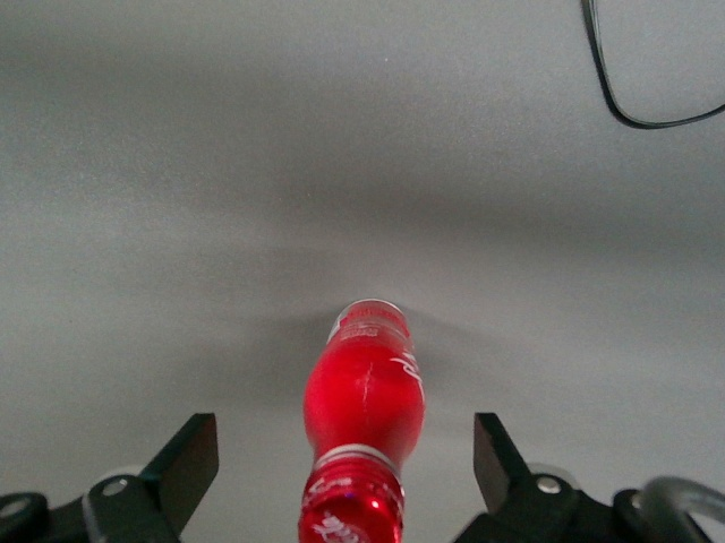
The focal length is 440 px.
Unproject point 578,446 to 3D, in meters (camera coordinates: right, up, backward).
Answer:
(0.146, -0.121, -0.300)

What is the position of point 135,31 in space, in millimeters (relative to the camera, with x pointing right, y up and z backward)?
(-148, 154, -275)

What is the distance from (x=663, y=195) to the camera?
0.918 ft

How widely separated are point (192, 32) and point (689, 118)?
1.051 feet

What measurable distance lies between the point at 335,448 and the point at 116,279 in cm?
23.1

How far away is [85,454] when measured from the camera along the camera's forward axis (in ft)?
1.016

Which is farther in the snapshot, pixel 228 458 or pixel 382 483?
pixel 228 458

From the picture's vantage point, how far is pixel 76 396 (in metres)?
0.305

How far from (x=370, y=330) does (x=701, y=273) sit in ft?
0.770

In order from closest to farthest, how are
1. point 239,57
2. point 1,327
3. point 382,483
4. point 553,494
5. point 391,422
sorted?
point 553,494
point 382,483
point 391,422
point 239,57
point 1,327

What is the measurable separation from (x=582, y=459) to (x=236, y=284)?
268 mm

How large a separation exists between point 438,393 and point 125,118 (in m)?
0.277

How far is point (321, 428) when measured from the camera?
15.1cm

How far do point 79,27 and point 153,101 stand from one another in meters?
0.064

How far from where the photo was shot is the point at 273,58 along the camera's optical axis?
276 millimetres

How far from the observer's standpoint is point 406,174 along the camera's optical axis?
28.2cm

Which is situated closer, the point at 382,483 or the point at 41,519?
the point at 41,519

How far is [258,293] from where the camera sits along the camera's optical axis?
0.293m

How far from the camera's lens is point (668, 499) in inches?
11.30

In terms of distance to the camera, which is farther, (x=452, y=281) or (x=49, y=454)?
(x=49, y=454)

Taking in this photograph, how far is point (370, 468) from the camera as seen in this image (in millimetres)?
124

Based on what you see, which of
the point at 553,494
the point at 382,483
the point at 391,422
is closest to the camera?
the point at 553,494

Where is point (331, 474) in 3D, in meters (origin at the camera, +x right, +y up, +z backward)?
(-0.010, -0.057, -0.123)
